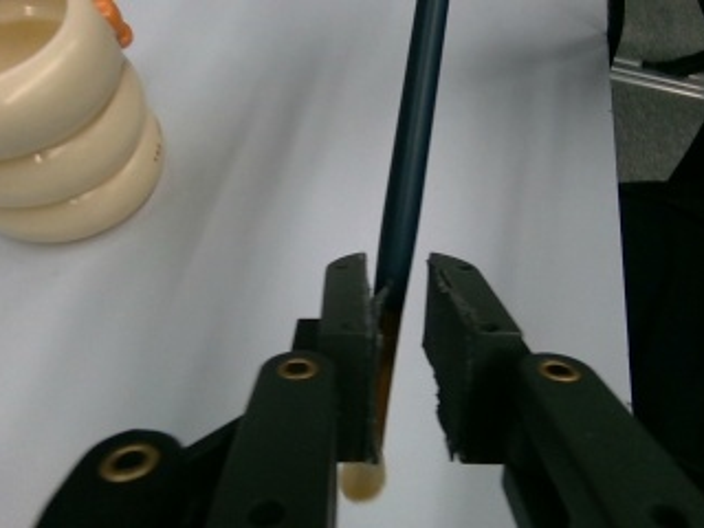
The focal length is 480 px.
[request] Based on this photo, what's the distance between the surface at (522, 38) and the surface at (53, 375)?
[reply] 14.3 inches.
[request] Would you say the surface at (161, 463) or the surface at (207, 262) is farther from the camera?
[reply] The surface at (207, 262).
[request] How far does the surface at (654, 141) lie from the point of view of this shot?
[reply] 40.4 inches.
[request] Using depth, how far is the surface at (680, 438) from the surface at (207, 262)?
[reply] 10.7 inches.
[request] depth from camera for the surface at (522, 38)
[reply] 13.6 inches.
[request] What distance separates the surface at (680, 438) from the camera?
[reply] 10.0 inches.
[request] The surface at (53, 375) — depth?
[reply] 9.0 inches.
